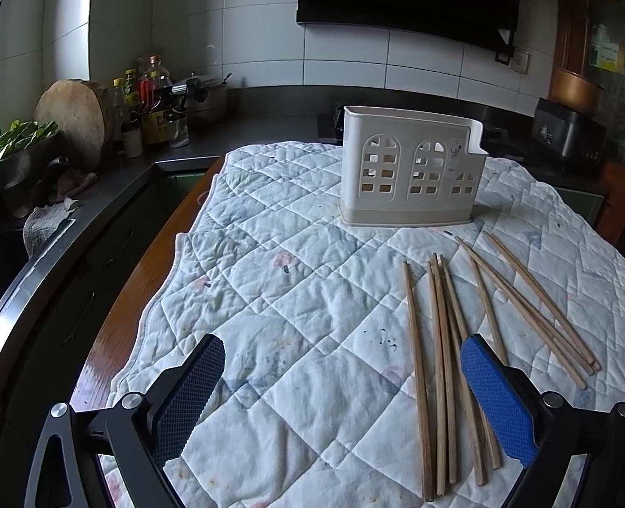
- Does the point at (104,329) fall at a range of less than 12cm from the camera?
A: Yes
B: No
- B
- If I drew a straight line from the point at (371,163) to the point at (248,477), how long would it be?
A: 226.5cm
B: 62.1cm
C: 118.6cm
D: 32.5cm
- D
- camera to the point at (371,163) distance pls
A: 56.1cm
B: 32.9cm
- B
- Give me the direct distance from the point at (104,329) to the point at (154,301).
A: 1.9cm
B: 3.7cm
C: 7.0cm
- C
